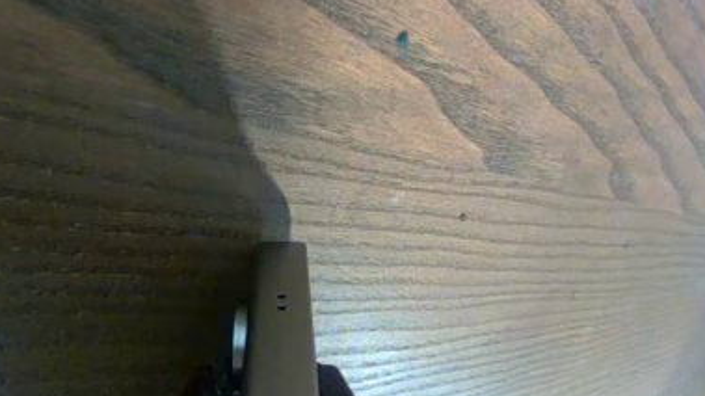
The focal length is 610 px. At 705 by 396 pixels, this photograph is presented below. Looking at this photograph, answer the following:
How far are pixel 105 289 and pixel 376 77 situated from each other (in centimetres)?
5.9

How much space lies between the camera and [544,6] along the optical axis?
0.142 m

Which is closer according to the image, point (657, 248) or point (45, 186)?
point (45, 186)

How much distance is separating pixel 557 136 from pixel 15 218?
141 mm

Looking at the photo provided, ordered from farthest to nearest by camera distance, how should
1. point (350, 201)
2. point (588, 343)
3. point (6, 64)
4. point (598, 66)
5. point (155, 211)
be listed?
point (588, 343) > point (598, 66) > point (350, 201) > point (155, 211) > point (6, 64)

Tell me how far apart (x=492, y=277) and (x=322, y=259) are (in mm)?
72

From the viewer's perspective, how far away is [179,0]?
7.7 centimetres

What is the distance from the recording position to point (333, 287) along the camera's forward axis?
4.88 inches

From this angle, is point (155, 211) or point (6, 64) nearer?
point (6, 64)

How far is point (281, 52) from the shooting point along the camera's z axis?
9.2cm

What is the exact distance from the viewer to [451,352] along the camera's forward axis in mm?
173

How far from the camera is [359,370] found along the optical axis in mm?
143

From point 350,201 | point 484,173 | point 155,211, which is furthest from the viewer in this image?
point 484,173

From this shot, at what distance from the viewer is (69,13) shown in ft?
0.220

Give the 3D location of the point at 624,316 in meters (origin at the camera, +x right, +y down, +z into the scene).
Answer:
(0.121, 0.053, 0.288)

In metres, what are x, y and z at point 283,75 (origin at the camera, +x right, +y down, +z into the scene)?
(-0.011, -0.019, 0.094)

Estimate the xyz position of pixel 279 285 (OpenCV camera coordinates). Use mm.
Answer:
(-11, 13, 89)

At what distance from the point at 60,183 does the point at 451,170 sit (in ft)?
0.289

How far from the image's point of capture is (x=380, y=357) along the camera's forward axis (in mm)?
147

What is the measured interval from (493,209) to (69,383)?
0.363ft

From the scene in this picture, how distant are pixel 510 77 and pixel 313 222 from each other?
0.062 m

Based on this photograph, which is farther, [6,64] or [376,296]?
[376,296]

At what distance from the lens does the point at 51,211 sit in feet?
0.243
